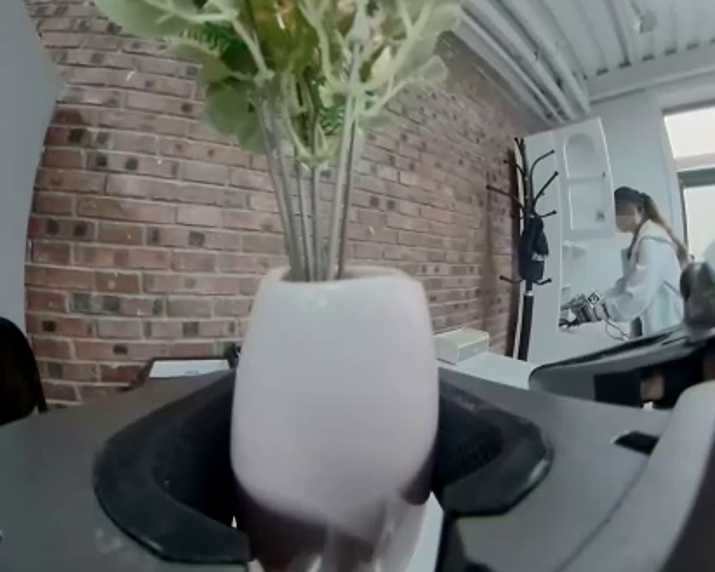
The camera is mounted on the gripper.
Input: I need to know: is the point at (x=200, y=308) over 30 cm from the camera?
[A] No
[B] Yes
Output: [B]
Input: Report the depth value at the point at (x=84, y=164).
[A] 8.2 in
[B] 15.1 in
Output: [B]
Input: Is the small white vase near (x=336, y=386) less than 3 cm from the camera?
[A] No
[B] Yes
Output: [A]
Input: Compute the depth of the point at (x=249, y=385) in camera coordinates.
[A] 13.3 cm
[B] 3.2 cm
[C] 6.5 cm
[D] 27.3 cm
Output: [C]
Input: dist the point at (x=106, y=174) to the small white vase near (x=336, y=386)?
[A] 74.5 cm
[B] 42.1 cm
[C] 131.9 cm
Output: [A]
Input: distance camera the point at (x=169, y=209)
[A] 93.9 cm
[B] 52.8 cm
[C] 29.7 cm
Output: [B]
